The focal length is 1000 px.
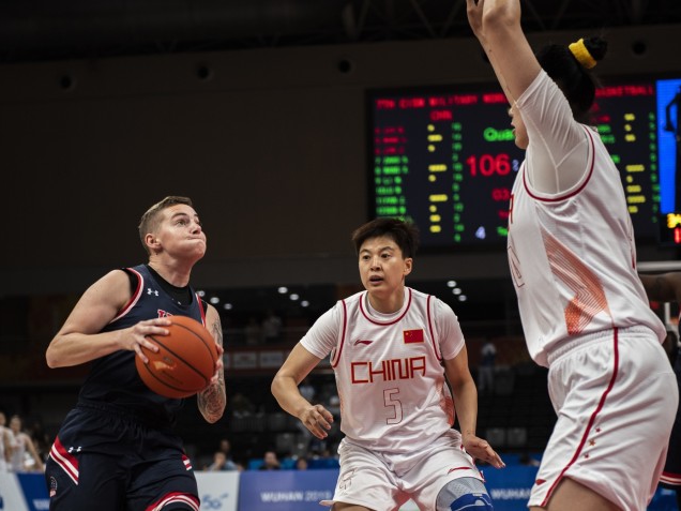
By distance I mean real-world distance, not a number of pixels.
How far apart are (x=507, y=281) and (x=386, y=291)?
1419 centimetres

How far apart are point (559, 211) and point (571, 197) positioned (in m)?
0.05

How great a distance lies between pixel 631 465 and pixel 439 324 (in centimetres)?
243

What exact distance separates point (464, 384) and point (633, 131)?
9.19 m

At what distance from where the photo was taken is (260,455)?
1811 cm

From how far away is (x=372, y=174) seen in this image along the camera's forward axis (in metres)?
13.8

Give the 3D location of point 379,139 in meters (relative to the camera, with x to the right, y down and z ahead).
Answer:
(0.54, -1.60, 13.82)

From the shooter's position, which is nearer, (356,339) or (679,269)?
(356,339)

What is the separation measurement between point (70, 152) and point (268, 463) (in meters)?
7.82

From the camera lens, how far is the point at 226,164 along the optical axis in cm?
1775

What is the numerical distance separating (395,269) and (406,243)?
0.57 ft

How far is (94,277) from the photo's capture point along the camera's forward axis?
730 inches

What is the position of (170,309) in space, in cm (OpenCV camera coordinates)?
(-76, 24, 446)

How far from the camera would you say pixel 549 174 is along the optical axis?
2.84m

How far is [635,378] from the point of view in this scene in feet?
8.84

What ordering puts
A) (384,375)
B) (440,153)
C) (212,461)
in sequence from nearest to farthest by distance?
(384,375)
(440,153)
(212,461)

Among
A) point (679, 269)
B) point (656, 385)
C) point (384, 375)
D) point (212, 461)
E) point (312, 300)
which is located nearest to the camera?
point (656, 385)

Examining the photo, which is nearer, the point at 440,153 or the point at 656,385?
the point at 656,385

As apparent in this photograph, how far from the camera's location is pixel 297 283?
1814 centimetres

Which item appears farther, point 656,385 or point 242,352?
point 242,352

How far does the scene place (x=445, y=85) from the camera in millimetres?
13852

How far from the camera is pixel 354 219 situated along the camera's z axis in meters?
17.7

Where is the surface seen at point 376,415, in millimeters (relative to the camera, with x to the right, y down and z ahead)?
(176, 781, 4895)
